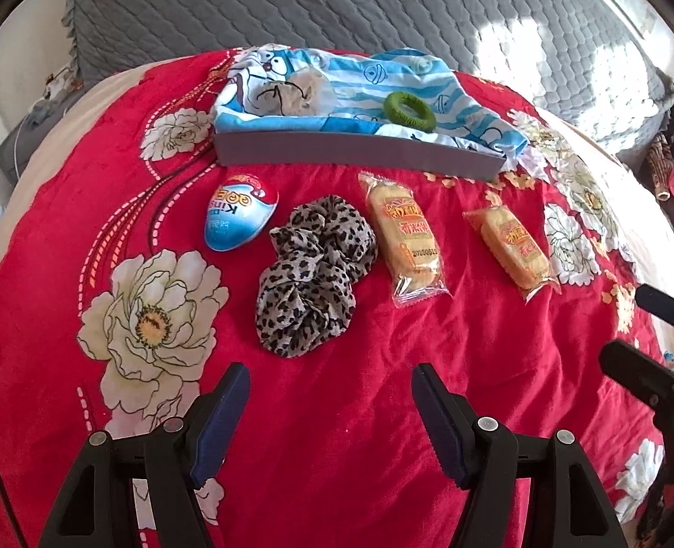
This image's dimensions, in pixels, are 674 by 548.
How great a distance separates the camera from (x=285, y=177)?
25.0 centimetres

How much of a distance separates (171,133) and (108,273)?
19.2 cm

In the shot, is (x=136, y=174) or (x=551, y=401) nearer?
(x=551, y=401)

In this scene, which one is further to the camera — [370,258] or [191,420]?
[370,258]

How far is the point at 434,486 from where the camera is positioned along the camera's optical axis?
131 mm

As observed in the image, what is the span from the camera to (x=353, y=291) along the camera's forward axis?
0.19m

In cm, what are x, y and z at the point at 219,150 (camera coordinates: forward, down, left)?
(23.9, -11.9, 11.1)

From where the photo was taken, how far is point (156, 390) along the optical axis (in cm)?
14.6

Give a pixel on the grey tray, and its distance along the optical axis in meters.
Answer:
(357, 148), 0.246 meters

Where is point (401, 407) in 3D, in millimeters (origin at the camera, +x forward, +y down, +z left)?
(160, 82, -41)

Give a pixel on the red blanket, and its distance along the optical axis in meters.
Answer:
[338,437], 0.148 meters

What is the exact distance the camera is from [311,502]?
0.416ft

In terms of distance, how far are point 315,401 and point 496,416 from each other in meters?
0.13

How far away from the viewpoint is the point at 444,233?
0.23 meters

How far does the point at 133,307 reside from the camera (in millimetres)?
171

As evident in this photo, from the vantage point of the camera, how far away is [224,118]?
0.687 feet

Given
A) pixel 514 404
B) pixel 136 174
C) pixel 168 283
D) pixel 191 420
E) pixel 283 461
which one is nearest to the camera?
pixel 191 420

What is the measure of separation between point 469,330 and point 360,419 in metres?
0.10

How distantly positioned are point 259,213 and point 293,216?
25mm
